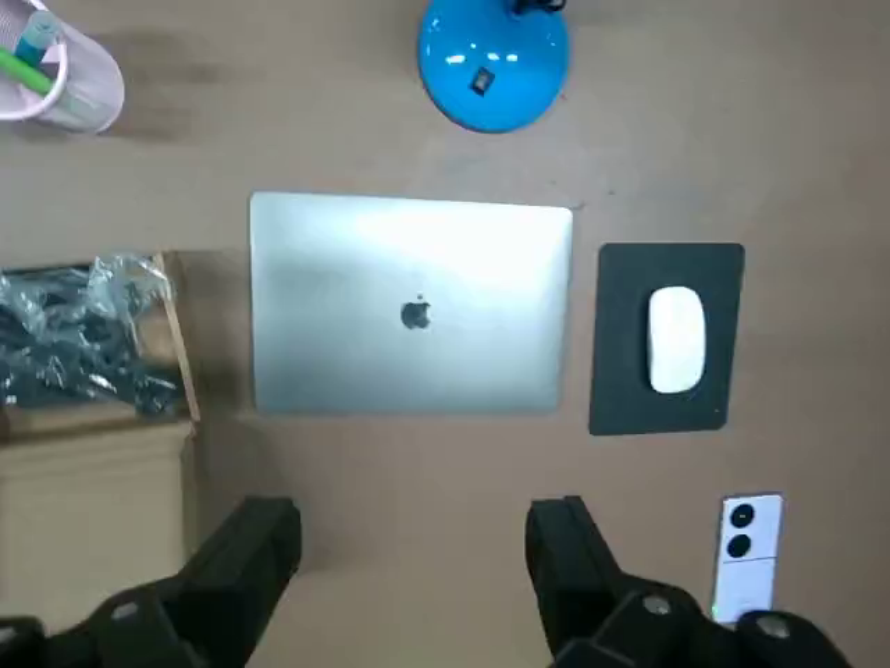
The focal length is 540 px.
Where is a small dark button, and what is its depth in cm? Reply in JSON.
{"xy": [481, 82], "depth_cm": 46.4}
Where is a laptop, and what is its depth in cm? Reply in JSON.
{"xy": [410, 306], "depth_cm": 52.5}
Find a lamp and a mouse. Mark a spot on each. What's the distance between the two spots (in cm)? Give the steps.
Lamp: at (494, 56), depth ≈ 48.9 cm
Mouse: at (675, 338), depth ≈ 54.9 cm
Offset in the image plane ≈ 32.0 cm
Depth offset = 54.9 - 48.9 = 6.0 cm
Distance = √(offset in the image plane² + depth offset²) = √(32.0² + 6.0²) = 32.6 cm
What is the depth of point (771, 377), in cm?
60.0
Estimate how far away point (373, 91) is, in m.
0.486
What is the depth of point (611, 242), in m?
0.545
